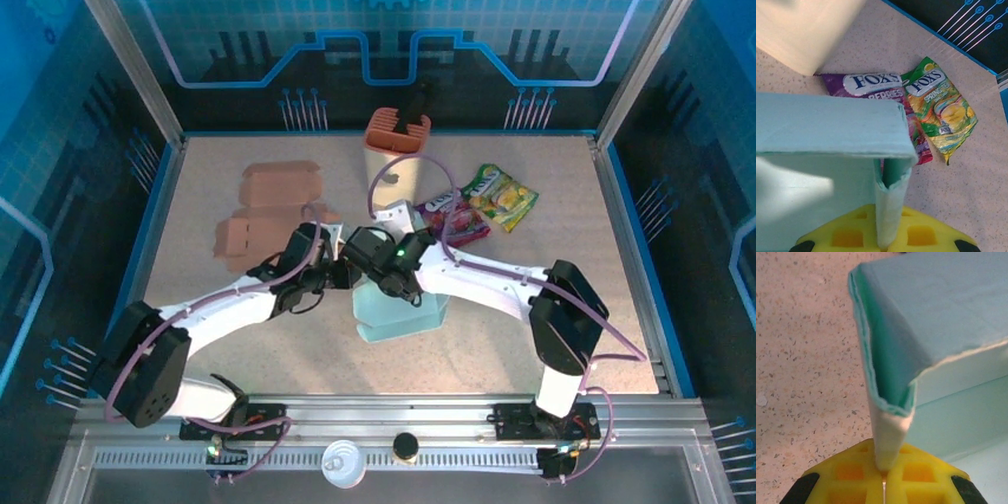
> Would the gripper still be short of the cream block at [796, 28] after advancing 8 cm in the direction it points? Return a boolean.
True
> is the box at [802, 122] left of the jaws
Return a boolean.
True
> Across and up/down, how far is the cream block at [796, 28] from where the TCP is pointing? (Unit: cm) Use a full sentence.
Aiming the tool tip at the cream block at [796, 28] without moving forward requires 8.7 cm to the left and 7.3 cm up.
